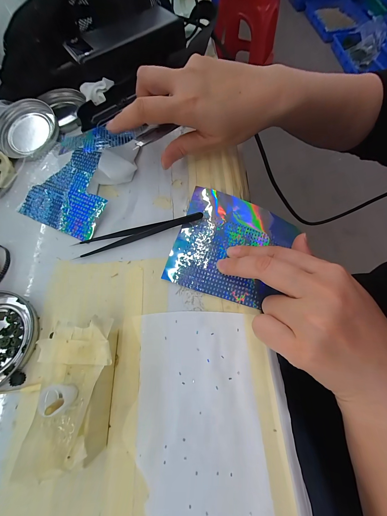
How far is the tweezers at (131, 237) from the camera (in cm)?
20.3
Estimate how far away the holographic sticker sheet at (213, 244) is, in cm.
20.1
